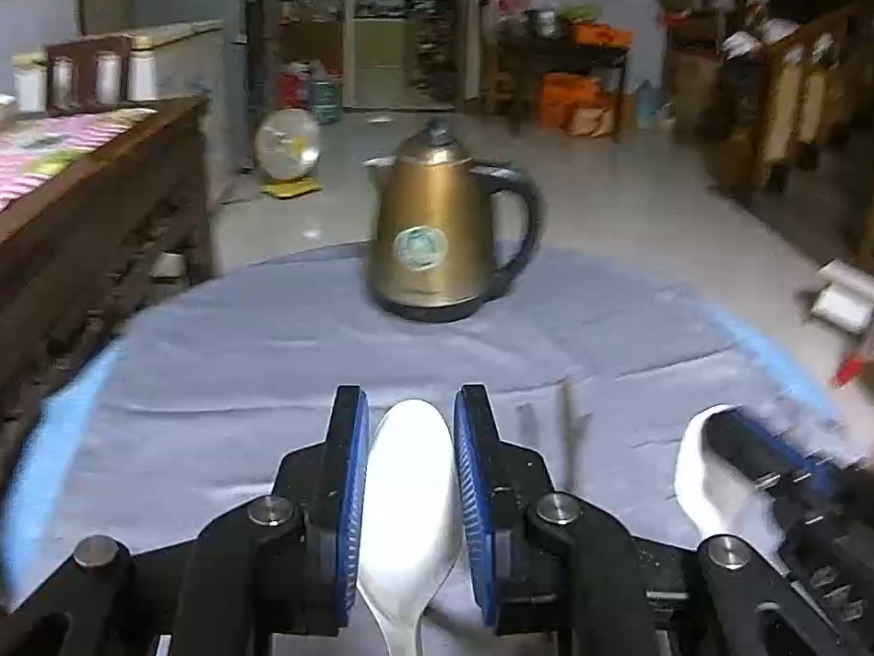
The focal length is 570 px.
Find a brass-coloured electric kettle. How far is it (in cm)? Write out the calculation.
Position in the image: (431, 262)
Edge pixels: (453, 135), (456, 319)
Apparent span = √((456 - 453)² + (319 - 135)²) = 184 px
Actual span ≈ 22.7 cm
Distance from the camera = focal length · actual span / apparent span = 570 · 22.7 / 184 = 70.3 cm
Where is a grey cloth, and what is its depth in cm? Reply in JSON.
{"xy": [227, 379], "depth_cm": 58.8}
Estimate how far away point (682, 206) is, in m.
2.85
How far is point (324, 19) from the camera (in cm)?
445.6
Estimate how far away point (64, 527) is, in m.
0.38
